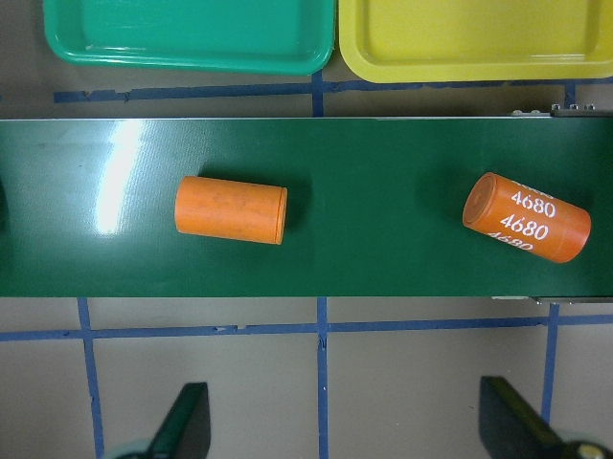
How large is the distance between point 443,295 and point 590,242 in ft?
0.42

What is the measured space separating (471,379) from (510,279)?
0.15 meters

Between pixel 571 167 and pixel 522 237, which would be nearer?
pixel 522 237

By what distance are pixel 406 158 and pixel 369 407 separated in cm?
27.6

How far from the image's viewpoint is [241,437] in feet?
1.59

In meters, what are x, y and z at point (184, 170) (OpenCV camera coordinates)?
(-0.101, -0.048, 0.364)

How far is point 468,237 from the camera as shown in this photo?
0.37m

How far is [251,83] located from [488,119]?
211 mm

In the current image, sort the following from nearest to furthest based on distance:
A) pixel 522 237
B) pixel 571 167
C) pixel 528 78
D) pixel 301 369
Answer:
pixel 522 237 < pixel 571 167 < pixel 528 78 < pixel 301 369

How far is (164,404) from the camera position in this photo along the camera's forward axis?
0.48 m

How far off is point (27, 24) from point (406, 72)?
1.144 ft

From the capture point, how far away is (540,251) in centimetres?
34.4

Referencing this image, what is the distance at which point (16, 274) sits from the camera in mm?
377

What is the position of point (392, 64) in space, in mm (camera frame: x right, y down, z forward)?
(73, -144, 389)

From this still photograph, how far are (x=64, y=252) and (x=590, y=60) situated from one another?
1.590 feet

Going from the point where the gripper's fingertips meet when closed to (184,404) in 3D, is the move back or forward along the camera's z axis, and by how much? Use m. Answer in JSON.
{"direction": "back", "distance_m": 0.032}

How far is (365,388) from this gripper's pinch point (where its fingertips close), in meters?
0.34

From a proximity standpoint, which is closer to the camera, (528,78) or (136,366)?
(528,78)

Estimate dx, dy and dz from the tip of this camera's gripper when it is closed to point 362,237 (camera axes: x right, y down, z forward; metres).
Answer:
(0.033, -0.051, 0.209)

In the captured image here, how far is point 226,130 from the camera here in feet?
1.17

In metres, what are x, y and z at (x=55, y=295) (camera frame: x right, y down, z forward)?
(-0.217, 0.057, 0.381)

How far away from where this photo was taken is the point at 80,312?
45.9 cm

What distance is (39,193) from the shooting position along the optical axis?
367 millimetres

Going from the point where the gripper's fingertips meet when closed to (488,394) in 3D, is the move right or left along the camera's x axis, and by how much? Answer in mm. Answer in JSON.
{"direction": "right", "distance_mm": 44}

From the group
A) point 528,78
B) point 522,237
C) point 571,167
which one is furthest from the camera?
point 528,78

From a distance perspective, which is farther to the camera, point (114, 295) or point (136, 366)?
point (136, 366)

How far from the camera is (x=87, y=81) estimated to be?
416 millimetres
